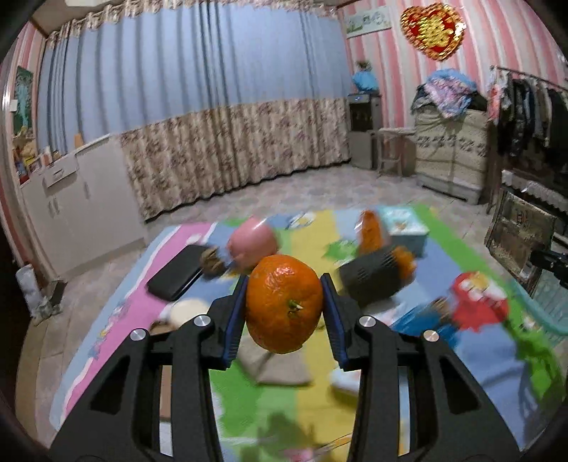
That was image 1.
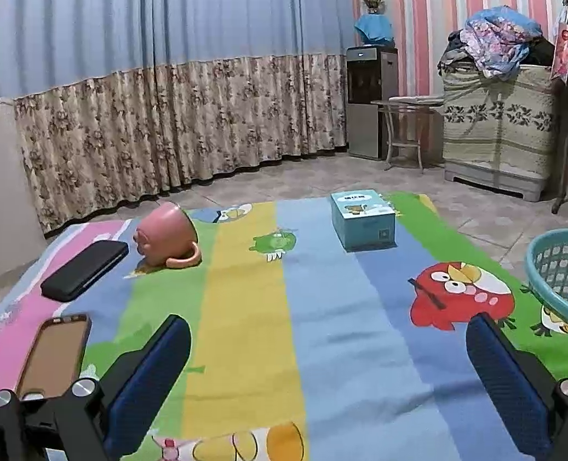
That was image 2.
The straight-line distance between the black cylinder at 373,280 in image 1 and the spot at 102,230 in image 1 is 1.80 m.
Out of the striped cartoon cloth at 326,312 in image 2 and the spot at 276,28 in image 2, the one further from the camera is the spot at 276,28 in image 2.
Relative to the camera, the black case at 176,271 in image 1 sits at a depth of 0.36 m.
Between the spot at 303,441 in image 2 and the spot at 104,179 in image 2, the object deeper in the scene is the spot at 104,179 in image 2.
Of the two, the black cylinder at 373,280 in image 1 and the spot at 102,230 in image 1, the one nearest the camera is the black cylinder at 373,280 in image 1.
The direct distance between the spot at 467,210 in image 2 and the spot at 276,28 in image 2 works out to 2.13 m.
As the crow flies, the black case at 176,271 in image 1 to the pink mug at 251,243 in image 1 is 0.15 m.
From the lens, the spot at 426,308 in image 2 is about 0.32 m away.
